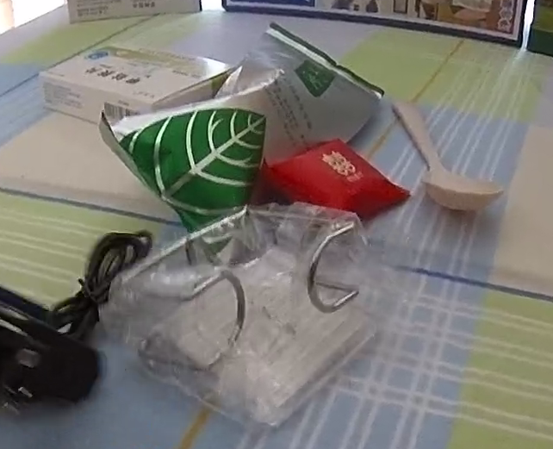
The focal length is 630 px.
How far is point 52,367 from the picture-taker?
172mm

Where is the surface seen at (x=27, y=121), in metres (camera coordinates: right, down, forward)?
(-0.165, -0.074, 0.407)

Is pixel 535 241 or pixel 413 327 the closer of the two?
pixel 413 327

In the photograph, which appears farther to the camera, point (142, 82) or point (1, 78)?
point (1, 78)

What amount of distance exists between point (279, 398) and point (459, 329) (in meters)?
0.074

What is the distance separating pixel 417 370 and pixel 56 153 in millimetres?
248

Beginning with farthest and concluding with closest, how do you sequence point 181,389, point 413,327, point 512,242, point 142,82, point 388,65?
1. point 388,65
2. point 142,82
3. point 512,242
4. point 413,327
5. point 181,389

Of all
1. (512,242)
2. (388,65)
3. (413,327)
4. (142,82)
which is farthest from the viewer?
(388,65)

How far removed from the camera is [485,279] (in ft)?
0.825

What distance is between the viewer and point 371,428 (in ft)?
0.623

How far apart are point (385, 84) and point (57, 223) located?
24.3 centimetres

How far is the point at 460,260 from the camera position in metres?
0.262

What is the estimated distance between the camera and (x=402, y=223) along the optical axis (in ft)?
0.941

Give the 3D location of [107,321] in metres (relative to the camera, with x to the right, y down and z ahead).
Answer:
(-0.061, 0.034, 0.226)

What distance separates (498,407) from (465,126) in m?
0.223

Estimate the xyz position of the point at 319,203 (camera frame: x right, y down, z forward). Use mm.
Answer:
(18, -9, 269)

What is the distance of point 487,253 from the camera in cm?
26.7

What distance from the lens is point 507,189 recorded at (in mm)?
315

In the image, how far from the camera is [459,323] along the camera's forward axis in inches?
9.07

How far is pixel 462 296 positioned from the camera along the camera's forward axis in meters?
0.244

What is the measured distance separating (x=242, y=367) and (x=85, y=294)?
69mm
